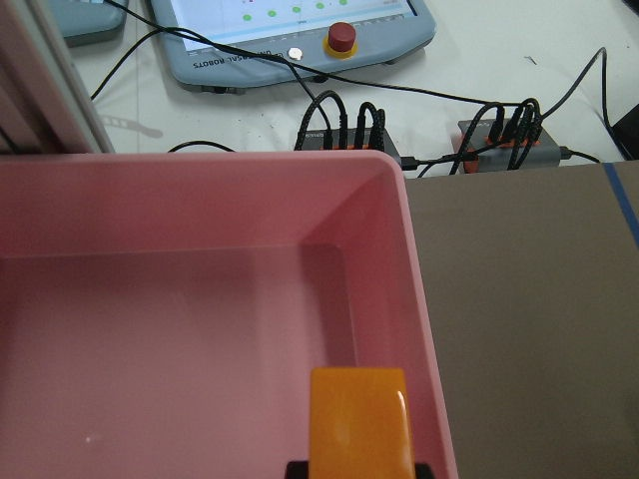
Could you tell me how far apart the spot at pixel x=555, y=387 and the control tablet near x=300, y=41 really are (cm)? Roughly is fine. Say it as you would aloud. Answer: forty-one centimetres
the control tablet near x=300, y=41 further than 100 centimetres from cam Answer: no
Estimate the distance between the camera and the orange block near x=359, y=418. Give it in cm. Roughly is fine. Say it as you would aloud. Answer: twelve centimetres
